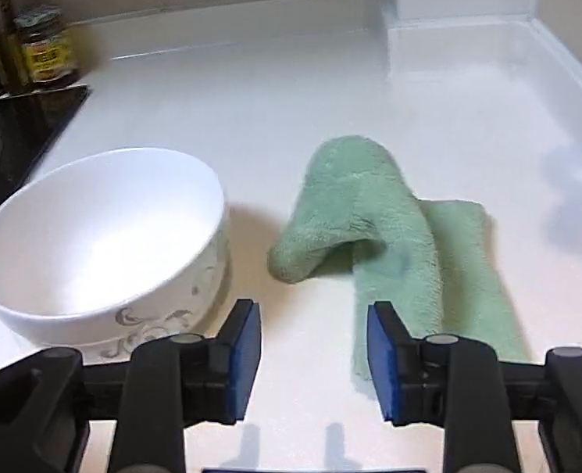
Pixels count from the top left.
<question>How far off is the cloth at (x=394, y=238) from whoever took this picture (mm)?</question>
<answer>303 mm</answer>
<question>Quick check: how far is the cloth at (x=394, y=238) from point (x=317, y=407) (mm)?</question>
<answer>99 mm</answer>
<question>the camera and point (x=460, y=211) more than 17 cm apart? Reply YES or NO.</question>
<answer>YES</answer>
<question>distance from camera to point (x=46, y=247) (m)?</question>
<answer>0.377 m</answer>
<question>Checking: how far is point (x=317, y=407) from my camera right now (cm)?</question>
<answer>29.9 cm</answer>
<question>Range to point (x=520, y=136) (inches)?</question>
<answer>18.9 in</answer>
